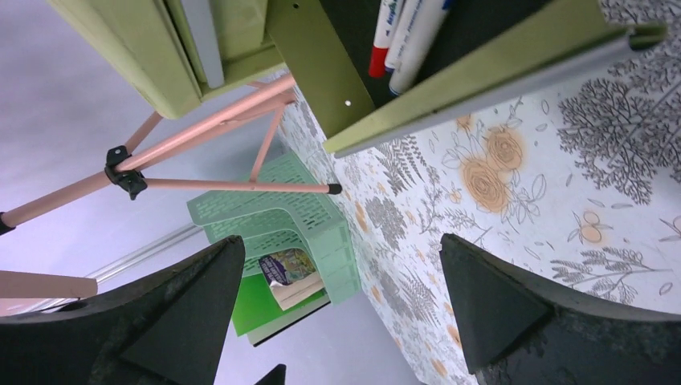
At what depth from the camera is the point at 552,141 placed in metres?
0.182

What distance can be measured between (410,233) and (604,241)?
252 mm

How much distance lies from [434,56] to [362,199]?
339mm

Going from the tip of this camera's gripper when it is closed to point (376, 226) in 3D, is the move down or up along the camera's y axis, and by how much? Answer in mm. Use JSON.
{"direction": "down", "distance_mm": 29}

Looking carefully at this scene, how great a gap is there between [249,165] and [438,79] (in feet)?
2.886

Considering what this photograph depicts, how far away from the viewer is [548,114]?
177mm

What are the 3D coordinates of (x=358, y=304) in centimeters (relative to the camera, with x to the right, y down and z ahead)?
(4.3, 31.4, 100.8)

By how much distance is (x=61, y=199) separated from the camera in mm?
412

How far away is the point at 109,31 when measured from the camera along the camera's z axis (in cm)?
14.1

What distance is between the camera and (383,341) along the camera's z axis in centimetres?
97.3

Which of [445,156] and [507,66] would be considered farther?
[445,156]

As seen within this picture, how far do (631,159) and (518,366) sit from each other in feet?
0.402

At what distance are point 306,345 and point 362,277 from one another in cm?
28.2

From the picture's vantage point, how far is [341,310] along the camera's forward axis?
100.0cm

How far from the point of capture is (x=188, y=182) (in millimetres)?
482

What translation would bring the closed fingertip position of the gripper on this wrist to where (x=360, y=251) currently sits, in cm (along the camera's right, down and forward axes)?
(3.7, 9.7, 58.1)

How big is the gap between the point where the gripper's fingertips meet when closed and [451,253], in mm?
45

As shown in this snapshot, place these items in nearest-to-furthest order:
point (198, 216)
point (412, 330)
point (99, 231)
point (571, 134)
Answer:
point (571, 134) < point (412, 330) < point (198, 216) < point (99, 231)

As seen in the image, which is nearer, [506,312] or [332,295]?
[506,312]

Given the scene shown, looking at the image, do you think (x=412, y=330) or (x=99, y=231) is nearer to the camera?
(x=412, y=330)

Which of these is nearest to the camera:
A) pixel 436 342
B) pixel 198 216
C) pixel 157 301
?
pixel 157 301

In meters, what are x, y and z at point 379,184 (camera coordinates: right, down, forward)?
(0.045, -0.016, 0.440)

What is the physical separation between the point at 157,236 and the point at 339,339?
1.970ft

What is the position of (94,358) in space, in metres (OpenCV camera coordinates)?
(-0.044, 0.029, 0.061)

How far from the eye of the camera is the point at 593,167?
0.554 ft

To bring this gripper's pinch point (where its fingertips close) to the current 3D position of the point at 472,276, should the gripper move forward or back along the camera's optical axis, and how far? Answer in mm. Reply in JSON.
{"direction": "back", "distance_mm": 38}

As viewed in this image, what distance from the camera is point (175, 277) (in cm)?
9.3
